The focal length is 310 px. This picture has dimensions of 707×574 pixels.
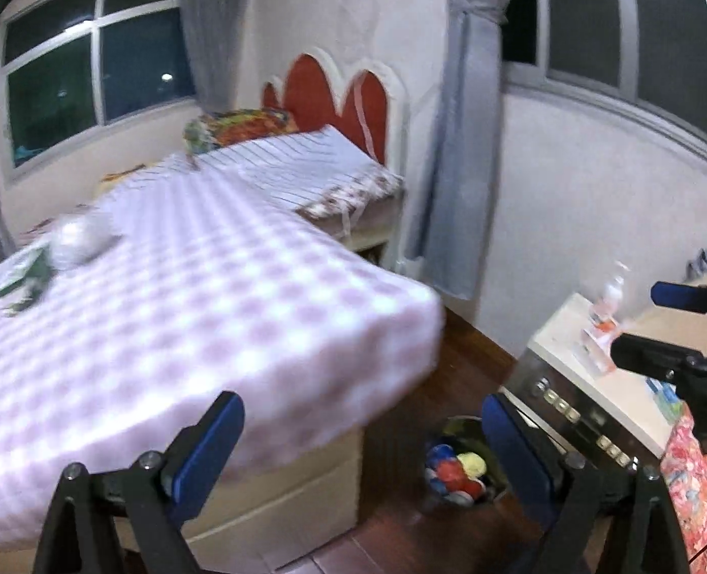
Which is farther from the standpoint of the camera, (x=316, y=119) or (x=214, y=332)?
(x=316, y=119)

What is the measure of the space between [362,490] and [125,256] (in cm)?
80.5

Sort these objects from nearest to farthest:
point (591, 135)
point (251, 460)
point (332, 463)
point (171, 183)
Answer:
point (251, 460), point (332, 463), point (171, 183), point (591, 135)

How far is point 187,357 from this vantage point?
0.156m

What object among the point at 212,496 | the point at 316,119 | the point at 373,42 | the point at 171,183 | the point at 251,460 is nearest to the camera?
the point at 251,460

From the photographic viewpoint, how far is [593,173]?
23.02 inches

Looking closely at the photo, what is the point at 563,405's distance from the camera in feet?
1.682

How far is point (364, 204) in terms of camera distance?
109.6cm

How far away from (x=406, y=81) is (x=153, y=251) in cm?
108.0

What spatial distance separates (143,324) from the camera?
0.179m

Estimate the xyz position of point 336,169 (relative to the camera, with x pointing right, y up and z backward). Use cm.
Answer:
(-6.9, 48.9, -122.6)

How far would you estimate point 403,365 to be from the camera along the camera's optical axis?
0.698ft

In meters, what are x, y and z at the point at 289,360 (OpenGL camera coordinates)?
(-0.035, -0.039, -0.162)

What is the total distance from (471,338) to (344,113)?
43.53 inches

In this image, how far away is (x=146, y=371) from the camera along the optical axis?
5.75 inches

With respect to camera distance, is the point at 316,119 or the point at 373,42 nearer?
the point at 373,42

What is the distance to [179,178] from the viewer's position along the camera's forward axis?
0.495 m

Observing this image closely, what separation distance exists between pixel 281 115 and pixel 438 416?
1.667 m

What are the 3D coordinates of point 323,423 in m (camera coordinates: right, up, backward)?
(-0.021, -0.091, -0.195)

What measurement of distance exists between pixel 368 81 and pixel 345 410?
4.014 feet

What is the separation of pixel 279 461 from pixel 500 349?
106.7 centimetres

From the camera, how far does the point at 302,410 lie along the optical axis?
0.578 ft

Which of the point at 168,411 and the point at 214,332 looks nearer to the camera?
the point at 168,411
